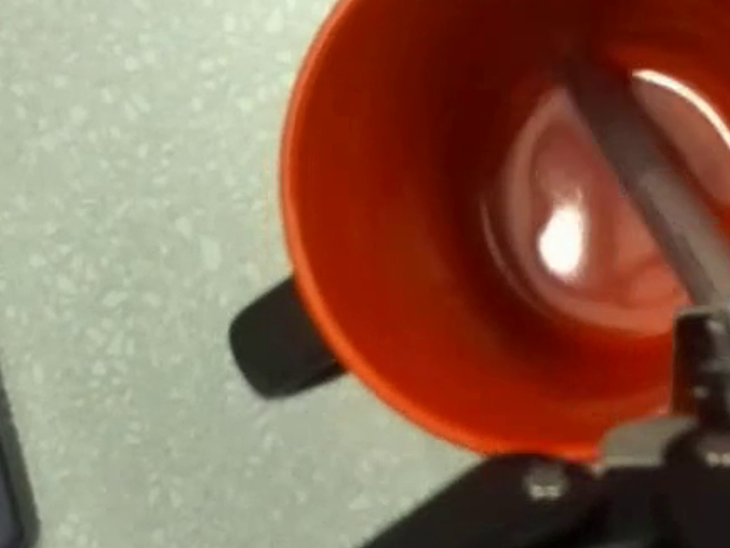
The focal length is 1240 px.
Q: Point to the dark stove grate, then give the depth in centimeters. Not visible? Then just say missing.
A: missing
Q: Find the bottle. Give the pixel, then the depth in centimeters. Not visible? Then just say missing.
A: missing
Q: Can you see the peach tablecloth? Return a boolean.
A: False
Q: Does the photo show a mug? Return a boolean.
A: True
